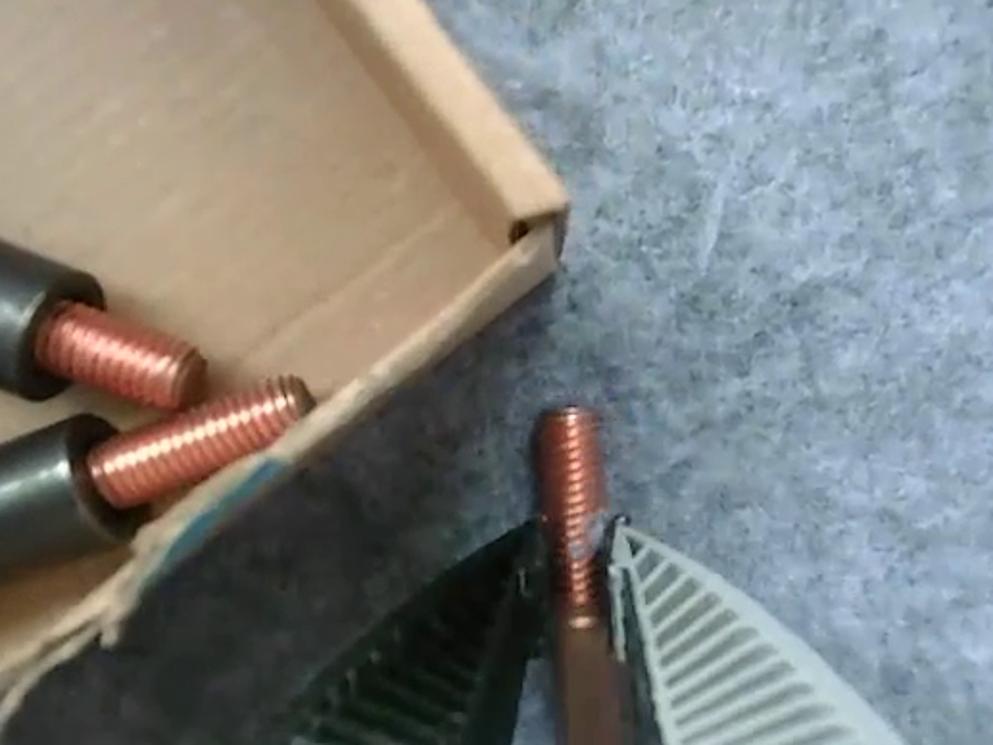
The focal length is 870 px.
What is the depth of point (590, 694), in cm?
11.9
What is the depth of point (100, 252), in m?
0.120
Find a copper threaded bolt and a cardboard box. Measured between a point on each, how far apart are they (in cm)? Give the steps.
Copper threaded bolt: at (141, 467), depth: about 11.0 cm
Cardboard box: at (277, 162), depth: about 12.0 cm
Gap across the image: about 4.4 cm
Depth gap = 12.0 - 11.0 = 1.0 cm
Straight-line distance = sqrt(gap across the image^2 + depth gap^2) = sqrt(4.4^2 + 1.0^2) = 4.5 cm
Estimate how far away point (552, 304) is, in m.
0.124
